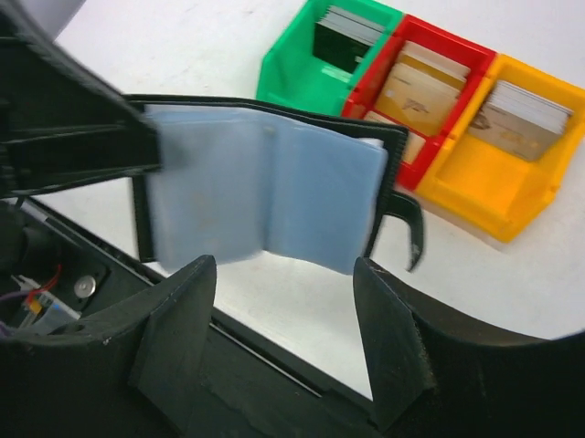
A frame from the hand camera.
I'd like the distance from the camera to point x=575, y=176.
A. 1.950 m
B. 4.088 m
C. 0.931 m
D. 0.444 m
D
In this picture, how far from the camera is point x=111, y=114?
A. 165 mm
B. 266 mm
A
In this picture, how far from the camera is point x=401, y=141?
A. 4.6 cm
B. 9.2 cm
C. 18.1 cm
C
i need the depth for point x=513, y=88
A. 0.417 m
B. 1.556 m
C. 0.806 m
A
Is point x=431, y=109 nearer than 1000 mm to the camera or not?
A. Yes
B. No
A
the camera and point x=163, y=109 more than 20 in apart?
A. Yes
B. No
B
